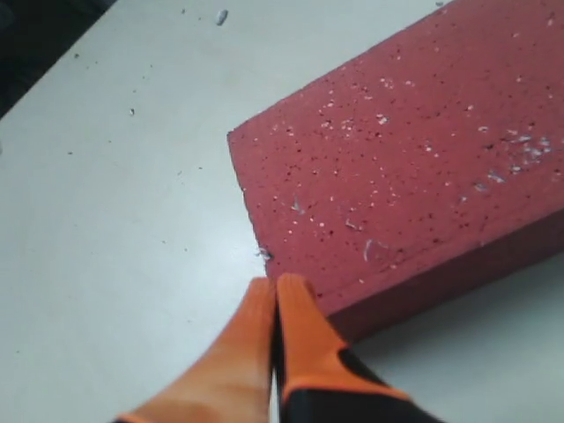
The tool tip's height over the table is 9.7 cm.
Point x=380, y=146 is 5.2 cm above the table.
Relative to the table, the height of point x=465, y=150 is 5.1 cm.
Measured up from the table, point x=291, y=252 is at 5.4 cm.
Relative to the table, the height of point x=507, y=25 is 5.3 cm.
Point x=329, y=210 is 5.3 cm above the table.
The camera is 20.5 cm above the table.
